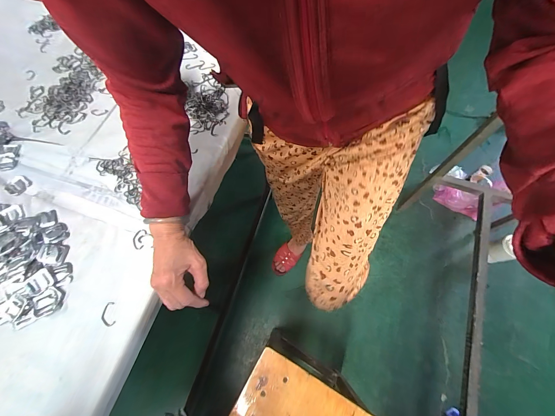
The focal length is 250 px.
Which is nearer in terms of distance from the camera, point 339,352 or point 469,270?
point 339,352

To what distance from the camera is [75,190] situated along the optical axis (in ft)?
1.475

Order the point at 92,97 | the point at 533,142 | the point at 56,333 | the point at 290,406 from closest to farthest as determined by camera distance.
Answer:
the point at 533,142, the point at 56,333, the point at 290,406, the point at 92,97

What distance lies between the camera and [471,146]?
31.20 inches

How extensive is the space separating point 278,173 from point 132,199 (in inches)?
11.84

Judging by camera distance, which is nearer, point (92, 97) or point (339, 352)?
point (92, 97)

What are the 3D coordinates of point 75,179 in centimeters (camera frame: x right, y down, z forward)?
(-36.6, -5.1, 46.1)

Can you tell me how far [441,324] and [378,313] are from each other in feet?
0.820

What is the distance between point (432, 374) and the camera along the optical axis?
39.22 inches

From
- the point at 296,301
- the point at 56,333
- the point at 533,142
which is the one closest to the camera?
the point at 533,142

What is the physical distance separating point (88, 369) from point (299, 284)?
90.4 centimetres

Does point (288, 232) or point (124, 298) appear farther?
point (288, 232)

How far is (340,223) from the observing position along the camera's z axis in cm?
45.6

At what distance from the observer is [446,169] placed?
3.074 ft

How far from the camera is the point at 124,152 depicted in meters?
0.476

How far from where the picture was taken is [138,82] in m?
0.280

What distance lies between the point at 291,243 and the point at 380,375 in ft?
2.033

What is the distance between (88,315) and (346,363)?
3.156 feet

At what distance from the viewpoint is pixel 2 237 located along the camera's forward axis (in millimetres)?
393

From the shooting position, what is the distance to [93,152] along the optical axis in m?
0.488

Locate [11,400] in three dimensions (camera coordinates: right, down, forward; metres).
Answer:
(-0.339, 0.246, 0.324)

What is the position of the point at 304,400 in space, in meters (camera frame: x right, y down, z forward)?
(0.049, 0.349, 0.460)

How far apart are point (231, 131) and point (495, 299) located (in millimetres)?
1345
